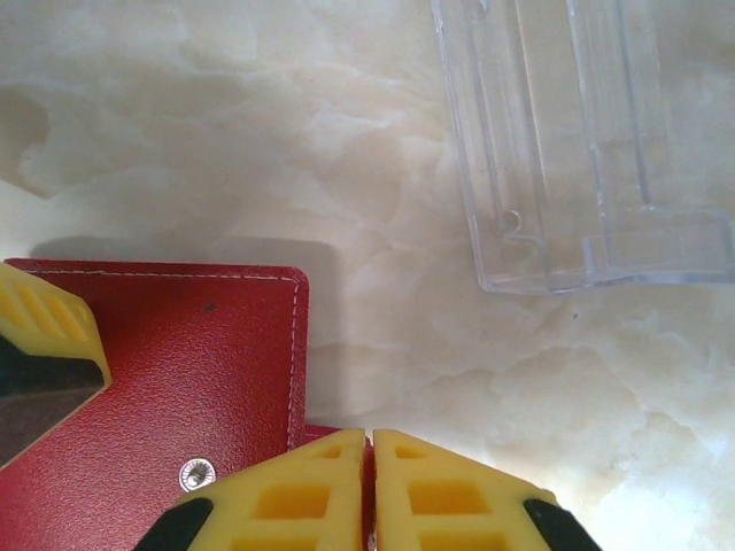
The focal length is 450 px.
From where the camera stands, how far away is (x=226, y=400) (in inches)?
4.51

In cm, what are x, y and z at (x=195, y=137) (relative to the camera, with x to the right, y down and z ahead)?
(-4.7, -4.0, 12.4)

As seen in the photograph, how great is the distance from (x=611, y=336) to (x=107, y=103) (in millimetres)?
161

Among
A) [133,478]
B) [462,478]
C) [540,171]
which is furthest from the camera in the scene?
[540,171]

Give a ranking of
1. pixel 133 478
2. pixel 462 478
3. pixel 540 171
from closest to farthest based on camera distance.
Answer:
pixel 462 478
pixel 133 478
pixel 540 171

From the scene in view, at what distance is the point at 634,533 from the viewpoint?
0.466 ft

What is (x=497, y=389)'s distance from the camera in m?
0.14

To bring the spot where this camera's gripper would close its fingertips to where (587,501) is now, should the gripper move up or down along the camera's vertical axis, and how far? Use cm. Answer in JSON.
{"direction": "down", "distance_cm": 3.4}

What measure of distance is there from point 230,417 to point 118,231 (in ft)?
0.20

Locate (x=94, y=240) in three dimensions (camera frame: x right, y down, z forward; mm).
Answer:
(-75, -11, 123)

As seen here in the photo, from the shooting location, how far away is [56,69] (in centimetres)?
12.0

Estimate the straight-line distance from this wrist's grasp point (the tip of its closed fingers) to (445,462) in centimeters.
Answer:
2.3

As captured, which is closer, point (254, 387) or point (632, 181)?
point (254, 387)

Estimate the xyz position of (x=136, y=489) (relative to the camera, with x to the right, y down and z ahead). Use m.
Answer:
(-0.059, 0.053, 0.113)

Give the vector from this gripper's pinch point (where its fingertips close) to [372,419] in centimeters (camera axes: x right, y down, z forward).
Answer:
(0.1, 0.5, 3.9)

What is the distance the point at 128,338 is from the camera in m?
0.11

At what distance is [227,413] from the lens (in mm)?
115

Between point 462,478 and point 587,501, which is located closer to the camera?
point 462,478

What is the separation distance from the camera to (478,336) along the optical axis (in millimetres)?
134

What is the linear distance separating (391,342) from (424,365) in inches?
0.48

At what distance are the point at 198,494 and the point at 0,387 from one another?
3.0 centimetres

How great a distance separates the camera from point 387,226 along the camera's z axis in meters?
0.13

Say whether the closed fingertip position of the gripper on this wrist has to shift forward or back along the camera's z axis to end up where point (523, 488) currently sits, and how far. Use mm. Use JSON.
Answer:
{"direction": "back", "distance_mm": 27}

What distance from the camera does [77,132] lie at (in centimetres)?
12.1

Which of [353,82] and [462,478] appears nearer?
[462,478]

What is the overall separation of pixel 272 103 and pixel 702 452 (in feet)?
0.56
